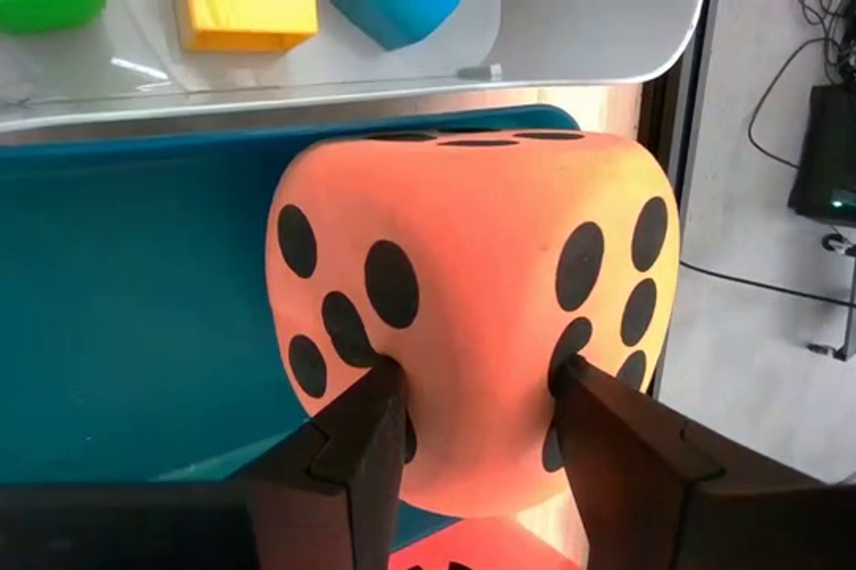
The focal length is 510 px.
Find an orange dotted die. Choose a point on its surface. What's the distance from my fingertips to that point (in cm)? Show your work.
Where the fingertips would meet: pixel (476, 375), depth ≈ 10.9 cm
Orange dotted die: pixel (473, 250), depth ≈ 8.5 cm
Forward = object depth - fingertip depth = 8.5 - 10.9 = -2.4 cm
Right of the fingertips ≈ -0.3 cm
Down from the fingertips ≈ -2.5 cm
Straight-line distance = sqrt(forward^2 + right^2 + down^2) = sqrt((-2.4)^2 + (-0.3)^2 + (-2.5)^2) = 3.5 cm
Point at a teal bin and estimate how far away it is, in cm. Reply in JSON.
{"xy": [102, 377], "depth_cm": 16.1}
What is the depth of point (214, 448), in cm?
18.6
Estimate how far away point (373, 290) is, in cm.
9.9
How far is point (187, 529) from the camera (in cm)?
3.5
